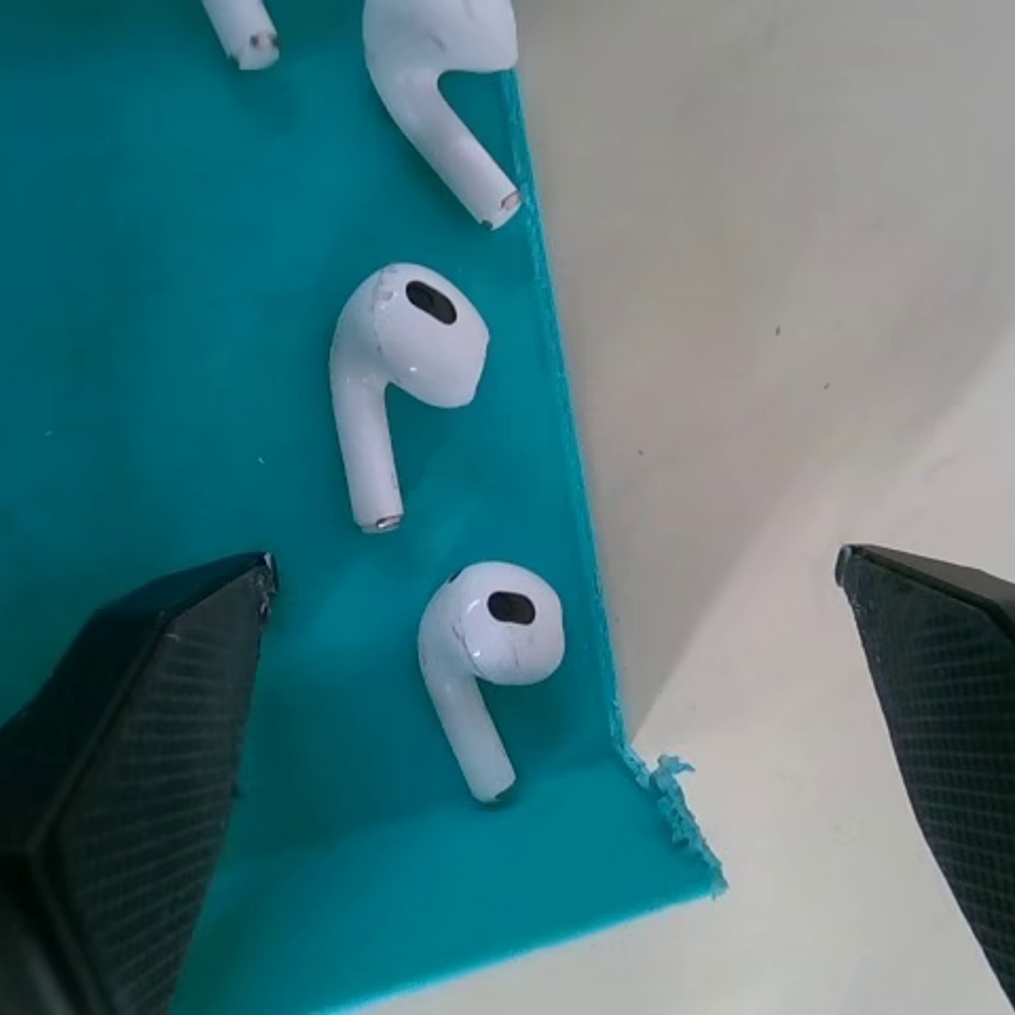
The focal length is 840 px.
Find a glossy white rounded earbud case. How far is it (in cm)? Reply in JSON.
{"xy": [491, 624], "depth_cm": 11.6}
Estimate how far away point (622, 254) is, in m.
0.128
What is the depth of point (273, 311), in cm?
11.5
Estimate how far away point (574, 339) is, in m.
0.127
